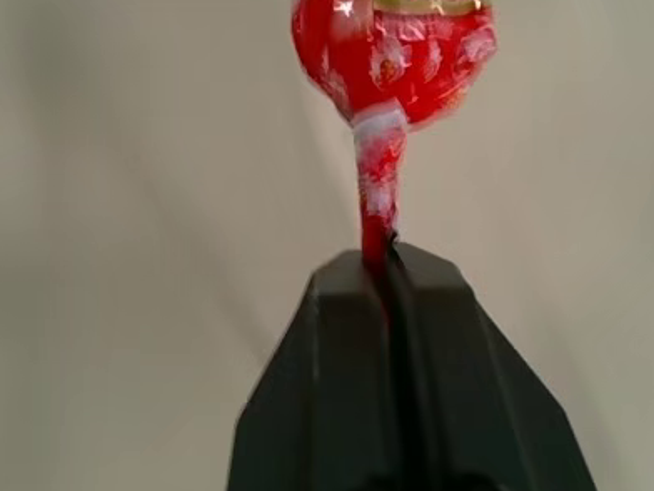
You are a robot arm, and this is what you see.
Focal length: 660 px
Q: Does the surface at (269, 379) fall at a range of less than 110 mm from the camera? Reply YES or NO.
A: YES
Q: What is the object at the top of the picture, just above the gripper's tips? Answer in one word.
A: Lollipop
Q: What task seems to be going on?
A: Gripping a wrapped candy
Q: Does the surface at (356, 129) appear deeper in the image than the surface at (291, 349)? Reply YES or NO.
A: YES
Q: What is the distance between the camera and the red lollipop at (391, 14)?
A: 94 mm
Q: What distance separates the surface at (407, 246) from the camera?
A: 94 mm
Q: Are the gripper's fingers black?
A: Yes, they are black.
